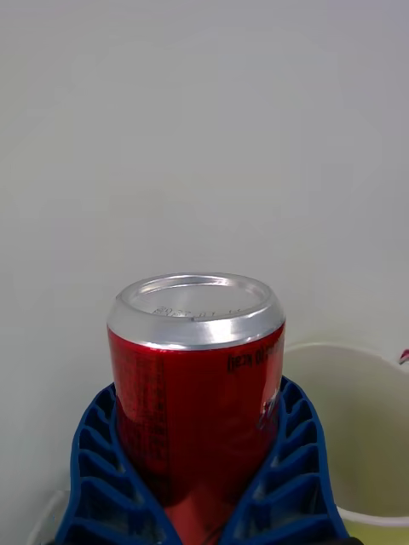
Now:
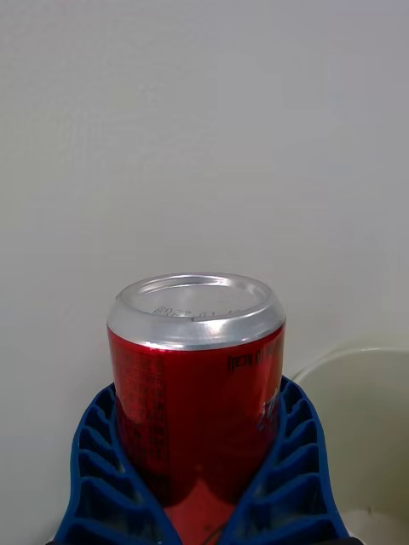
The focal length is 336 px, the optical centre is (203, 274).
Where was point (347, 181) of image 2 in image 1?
[306, 216]
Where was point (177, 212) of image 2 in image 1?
[172, 247]
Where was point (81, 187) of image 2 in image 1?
[104, 233]
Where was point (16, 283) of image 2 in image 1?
[57, 301]
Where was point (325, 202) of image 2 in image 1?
[287, 233]
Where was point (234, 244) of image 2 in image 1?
[214, 268]
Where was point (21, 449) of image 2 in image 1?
[55, 415]
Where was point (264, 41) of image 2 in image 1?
[245, 115]
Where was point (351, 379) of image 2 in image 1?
[302, 367]
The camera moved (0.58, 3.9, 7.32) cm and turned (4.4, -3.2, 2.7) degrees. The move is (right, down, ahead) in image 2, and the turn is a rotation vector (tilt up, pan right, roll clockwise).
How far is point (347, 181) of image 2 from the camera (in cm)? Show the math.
Match in image 1: (306, 216)
Lens distortion: small
With the camera's turn undone = (306, 216) rotated by (-4.4, 3.2, -2.7) degrees = (323, 236)
Shift in y = 236 − 181 = 55 px
Pixels from centre = 236 − 274 = -38 px
Depth = (focal length × move down − pixels from centre × move ahead) ÷ shift = (336 × 3.9 − (-38) × 7.32) ÷ 55 = (1310.4 − (-278.16)) ÷ 55 = 1588.56 ÷ 55 = 28.9 cm
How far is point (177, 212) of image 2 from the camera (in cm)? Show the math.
Match in image 1: (172, 247)
Lens distortion: small
With the camera's turn undone = (172, 247) rotated by (-4.4, 3.2, -2.7) degrees = (190, 274)
Shift in y = 274 − 212 = 62 px
Pixels from centre = 274 − 274 = 0 px
Depth = (focal length × move down − pixels from centre × move ahead) ÷ shift = (336 × 3.9 − 0 × 7.32) ÷ 62 = (1310.4 − 0) ÷ 62 = 1310.4 ÷ 62 = 21.1 cm
